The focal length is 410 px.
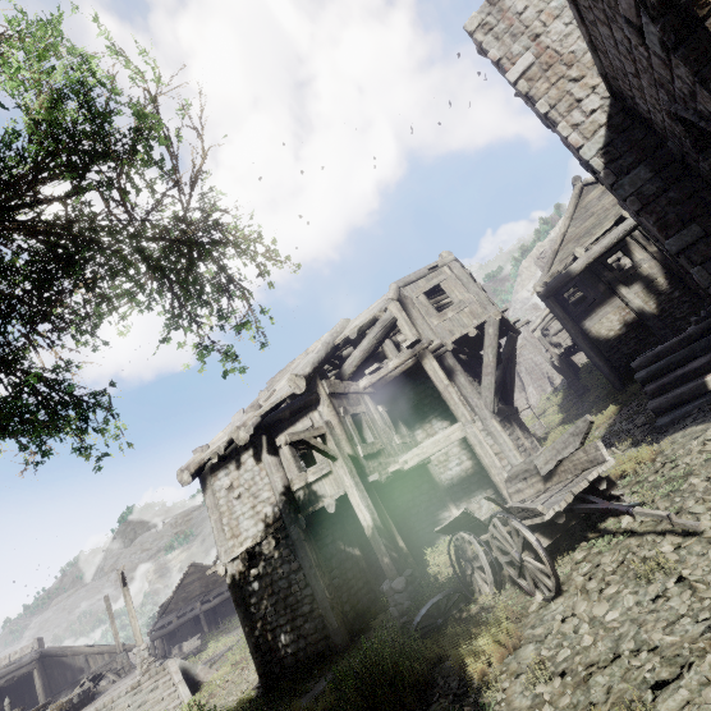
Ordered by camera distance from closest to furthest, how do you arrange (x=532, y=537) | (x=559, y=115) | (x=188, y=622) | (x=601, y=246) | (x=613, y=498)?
(x=532, y=537) < (x=613, y=498) < (x=559, y=115) < (x=601, y=246) < (x=188, y=622)

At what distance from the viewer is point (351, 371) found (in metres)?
13.4

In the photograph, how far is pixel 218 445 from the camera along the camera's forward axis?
39.0 ft

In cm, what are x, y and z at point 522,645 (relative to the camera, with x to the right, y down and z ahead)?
(196, 339, 484)

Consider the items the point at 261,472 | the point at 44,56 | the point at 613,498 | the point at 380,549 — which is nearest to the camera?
the point at 44,56

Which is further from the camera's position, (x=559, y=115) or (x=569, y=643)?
(x=559, y=115)

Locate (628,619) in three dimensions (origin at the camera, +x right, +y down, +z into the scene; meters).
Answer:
(2.68, 2.59, 4.03)

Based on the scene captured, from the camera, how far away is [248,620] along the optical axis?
11.2 meters

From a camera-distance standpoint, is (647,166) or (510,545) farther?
(647,166)

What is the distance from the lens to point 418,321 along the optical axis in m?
14.8

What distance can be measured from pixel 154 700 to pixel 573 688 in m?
20.5

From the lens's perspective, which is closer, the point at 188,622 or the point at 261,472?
the point at 261,472

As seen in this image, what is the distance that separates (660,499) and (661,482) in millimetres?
492

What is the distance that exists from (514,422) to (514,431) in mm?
462

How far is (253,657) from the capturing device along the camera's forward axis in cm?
1092

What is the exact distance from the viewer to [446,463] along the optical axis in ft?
45.9

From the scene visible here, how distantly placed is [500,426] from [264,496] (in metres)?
7.69

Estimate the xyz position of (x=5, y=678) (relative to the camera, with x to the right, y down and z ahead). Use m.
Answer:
(-23.22, 21.44, 27.83)

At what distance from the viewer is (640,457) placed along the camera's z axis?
7598 mm

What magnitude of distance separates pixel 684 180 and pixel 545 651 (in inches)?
360

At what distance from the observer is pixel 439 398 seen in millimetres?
14338

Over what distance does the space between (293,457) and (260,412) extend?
1.56 meters

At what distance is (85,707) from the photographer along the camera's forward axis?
19.5 metres
